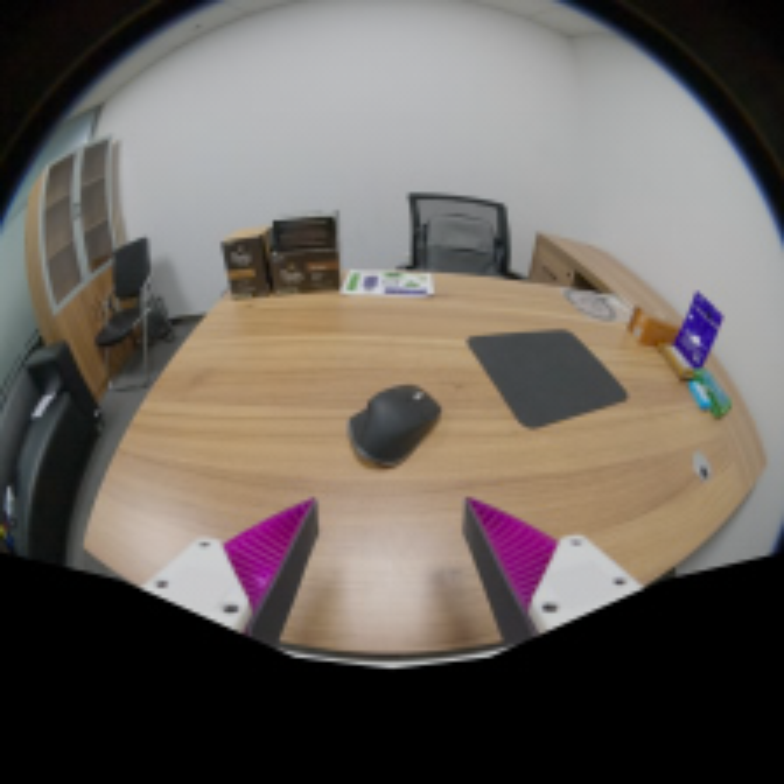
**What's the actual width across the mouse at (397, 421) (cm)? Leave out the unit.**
6.9

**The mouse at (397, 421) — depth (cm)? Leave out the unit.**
32.1

